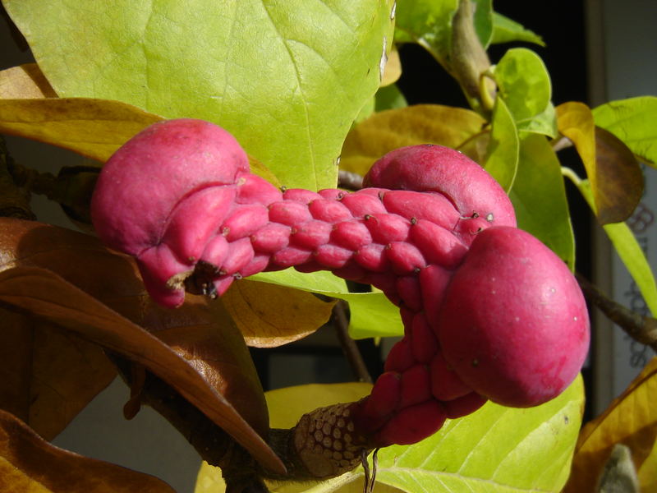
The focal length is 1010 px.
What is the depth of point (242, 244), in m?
0.123
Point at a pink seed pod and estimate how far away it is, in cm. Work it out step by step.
Position in the image: (513, 320)
Endpoints: (497, 226), (528, 405)
Size in pixels = √((528 - 497)² + (405 - 226)²) = 182 px
Physical size ≈ 2.2 cm
Distance = focal length · physical size / size in pixels = 1010 · 2.2 / 182 = 12.2 cm
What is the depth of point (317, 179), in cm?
16.5
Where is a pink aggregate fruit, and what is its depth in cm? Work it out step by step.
Position in the image: (362, 238)
Endpoints: (103, 168), (584, 349)
Size in pixels = √((584 - 103)² + (349 - 168)²) = 514 px
Physical size ≈ 6.3 cm
Distance = focal length · physical size / size in pixels = 1010 · 6.3 / 514 = 12.4 cm
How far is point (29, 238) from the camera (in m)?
0.145
